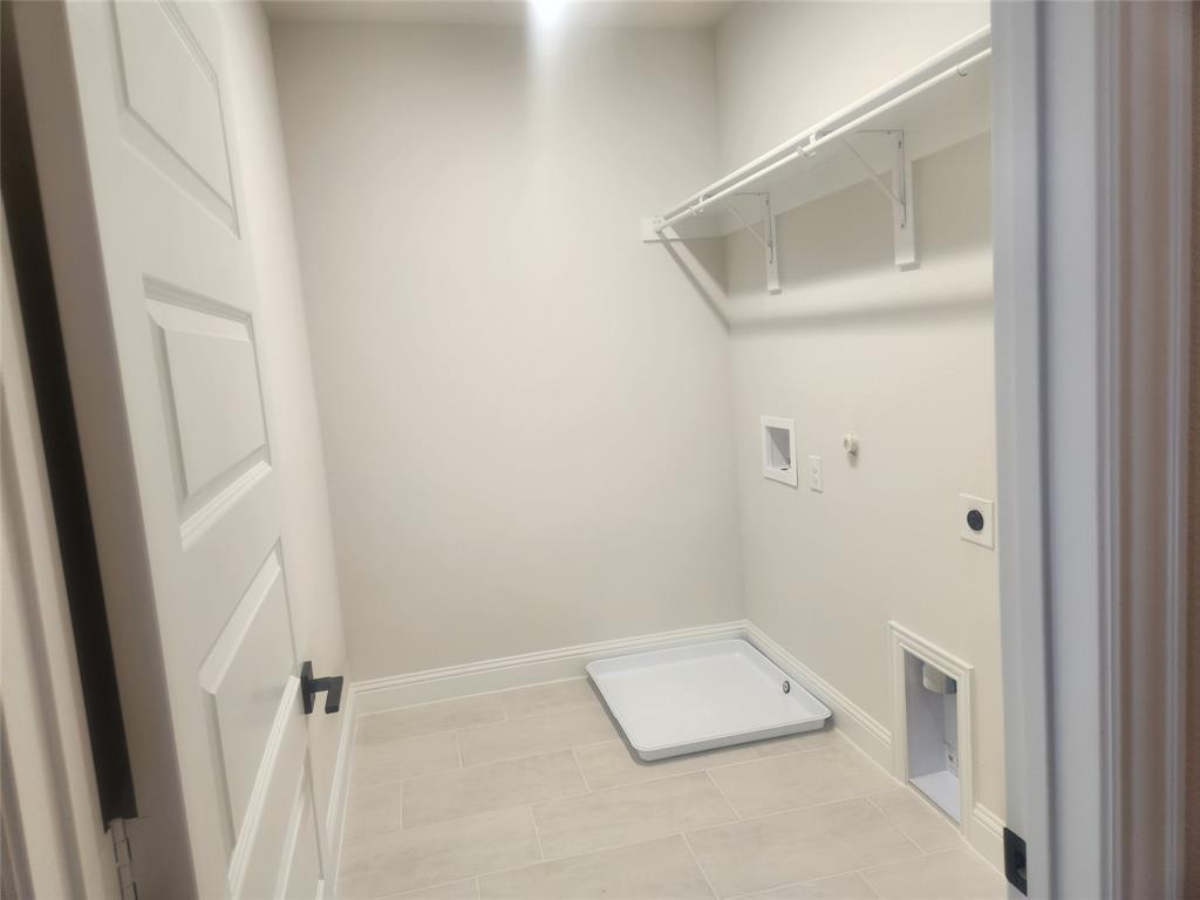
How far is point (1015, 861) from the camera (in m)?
0.81
